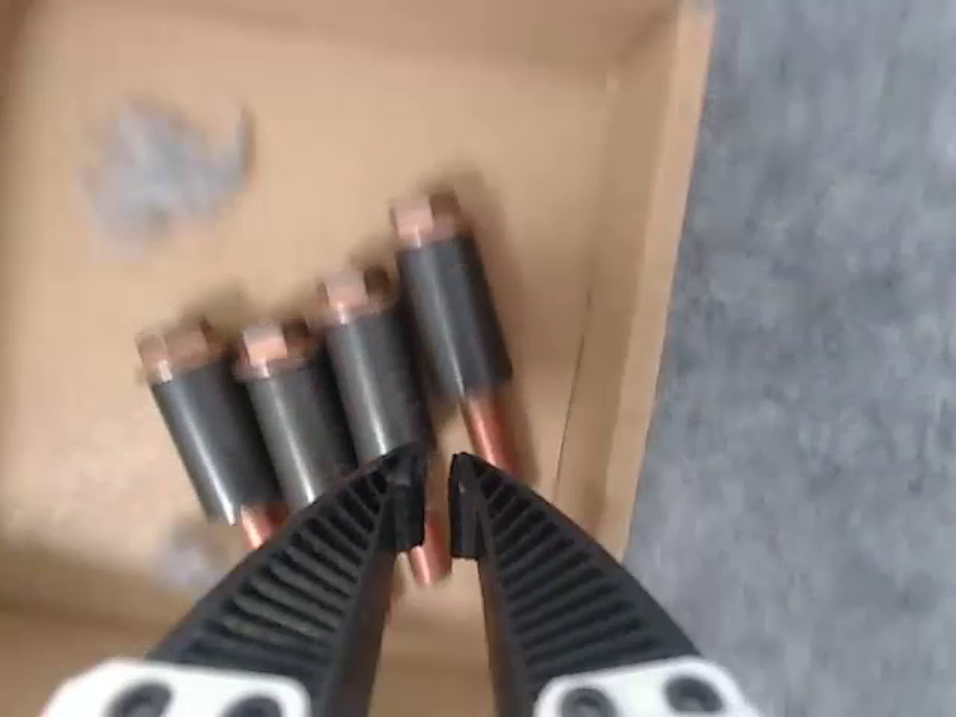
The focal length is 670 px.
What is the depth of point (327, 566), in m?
0.096
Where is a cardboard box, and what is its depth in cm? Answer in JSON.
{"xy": [556, 111], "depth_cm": 16.0}
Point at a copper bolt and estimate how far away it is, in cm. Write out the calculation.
Position in the image: (426, 217)
Edge pixels: (395, 228), (459, 209)
Size in pixels = √((459 − 395)² + (228 − 209)²) = 67 px
Real size ≈ 1.6 cm
Depth = focal length × real size / size in pixels = 670 × 1.6 / 67 = 16.0 cm
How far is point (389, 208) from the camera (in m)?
0.161
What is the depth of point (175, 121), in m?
0.158
